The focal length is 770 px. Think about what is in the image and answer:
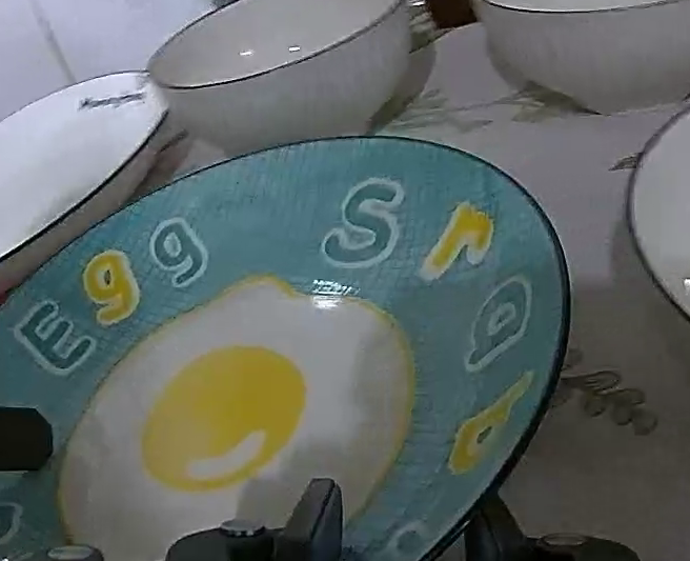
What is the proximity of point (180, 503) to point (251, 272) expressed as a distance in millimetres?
80

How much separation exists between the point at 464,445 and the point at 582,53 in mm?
172

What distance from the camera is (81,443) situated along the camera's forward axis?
21.7 centimetres

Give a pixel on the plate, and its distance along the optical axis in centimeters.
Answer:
(242,356), 22.3 centimeters

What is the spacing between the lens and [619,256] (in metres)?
0.24

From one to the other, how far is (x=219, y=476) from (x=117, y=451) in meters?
0.04

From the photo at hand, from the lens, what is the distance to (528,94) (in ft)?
1.11

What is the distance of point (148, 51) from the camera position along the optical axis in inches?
20.29

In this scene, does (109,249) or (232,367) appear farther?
(109,249)

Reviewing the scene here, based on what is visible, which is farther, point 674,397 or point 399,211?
point 399,211

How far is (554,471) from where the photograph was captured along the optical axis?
188 mm

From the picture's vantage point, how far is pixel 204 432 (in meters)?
0.21

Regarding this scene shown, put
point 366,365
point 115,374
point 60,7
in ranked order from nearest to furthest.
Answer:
point 366,365, point 115,374, point 60,7

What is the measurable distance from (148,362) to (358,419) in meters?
0.07

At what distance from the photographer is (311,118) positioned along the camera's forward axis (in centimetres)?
31.2

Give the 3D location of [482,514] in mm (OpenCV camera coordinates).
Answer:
(21, 36, 117)

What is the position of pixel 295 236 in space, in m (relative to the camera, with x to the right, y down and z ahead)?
(-0.015, -0.014, 0.241)

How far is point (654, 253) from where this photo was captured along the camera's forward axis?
6.28 inches
